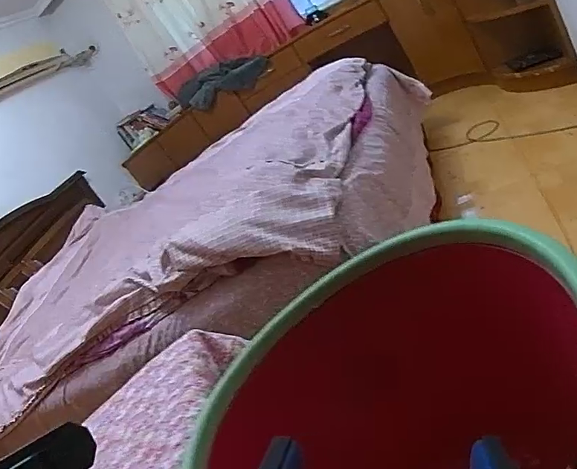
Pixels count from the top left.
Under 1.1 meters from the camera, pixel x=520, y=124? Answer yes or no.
no
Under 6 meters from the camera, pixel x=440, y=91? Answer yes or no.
yes
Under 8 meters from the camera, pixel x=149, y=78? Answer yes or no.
yes
